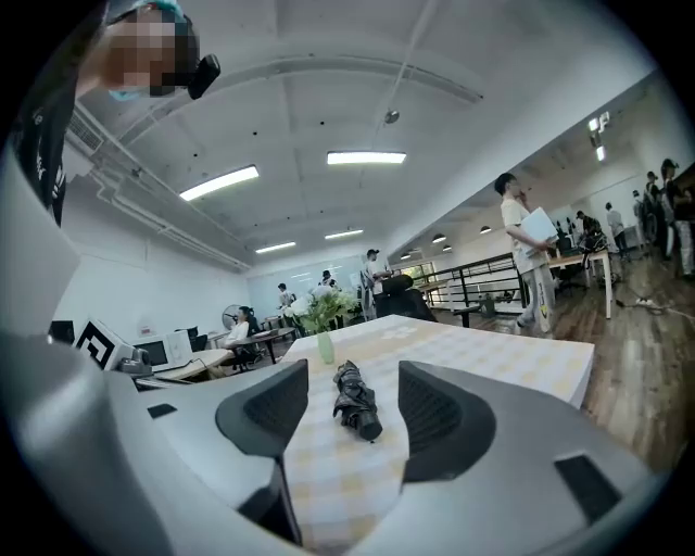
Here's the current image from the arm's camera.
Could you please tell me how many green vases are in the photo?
There is one green vase.
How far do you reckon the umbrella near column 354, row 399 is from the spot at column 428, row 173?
They're about 4.94 m apart.
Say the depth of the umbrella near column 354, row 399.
It's about 0.29 m away.
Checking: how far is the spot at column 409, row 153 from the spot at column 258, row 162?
Estimated: 3.46 m.
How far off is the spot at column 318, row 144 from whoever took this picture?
That's 2.73 m.
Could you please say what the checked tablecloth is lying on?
The checked tablecloth is on a table.
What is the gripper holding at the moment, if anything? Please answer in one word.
Nothing
